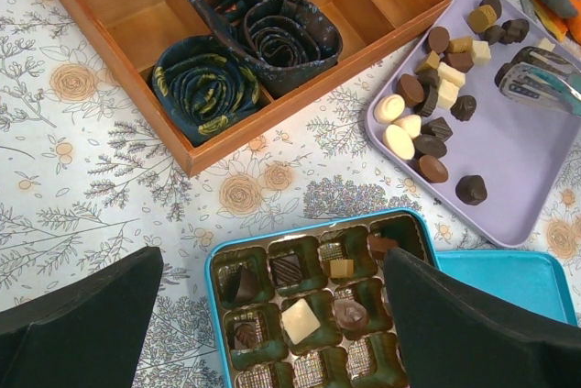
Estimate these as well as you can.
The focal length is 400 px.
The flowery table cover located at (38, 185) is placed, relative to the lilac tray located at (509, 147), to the left in this shot.
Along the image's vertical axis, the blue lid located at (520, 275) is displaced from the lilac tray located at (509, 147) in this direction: down.
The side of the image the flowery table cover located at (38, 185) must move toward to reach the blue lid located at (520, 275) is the right.
